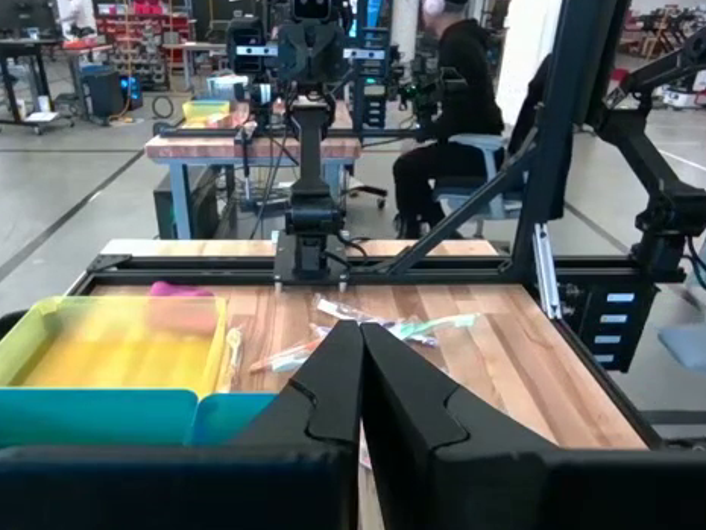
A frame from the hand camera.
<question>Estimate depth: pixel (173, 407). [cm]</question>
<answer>49.9 cm</answer>
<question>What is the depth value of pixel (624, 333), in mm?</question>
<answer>910 mm</answer>
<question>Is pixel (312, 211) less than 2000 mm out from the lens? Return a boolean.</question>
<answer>true</answer>
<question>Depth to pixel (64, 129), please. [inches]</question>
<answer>196.5 in</answer>
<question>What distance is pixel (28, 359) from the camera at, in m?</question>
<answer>0.599 m</answer>
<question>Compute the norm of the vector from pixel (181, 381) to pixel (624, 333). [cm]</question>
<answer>76.4 cm</answer>
